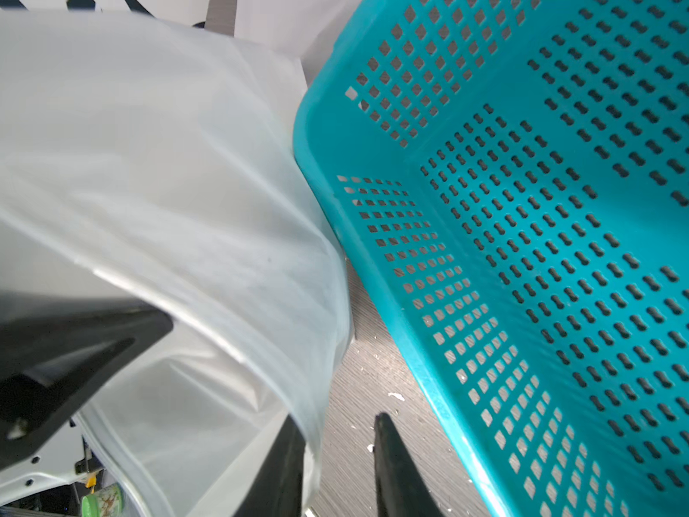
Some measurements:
what depth is the surface at (487,472) at
Reply in plain English. -> 5.2 inches or so.
How much distance separates the camera from the surface at (630,422)? Reply in plain English. -> Around 7.0 inches.
How far off is the surface at (327,212) from whoever took this picture? Reply in plain English. -> The depth is 7.2 inches.
What depth does the camera see the surface at (385,234) at? Reply in plain English. -> Looks like 7.4 inches.
i need the depth for the surface at (570,181)
Reply in plain English. -> 7.6 inches.
Please report the distance between the lens and the surface at (549,46). Reply in plain English. -> Roughly 7.8 inches from the viewpoint.
Can you estimate how far the surface at (535,366) is from the surface at (549,46)? Reply in plain English. -> Around 8.1 inches, point to point.
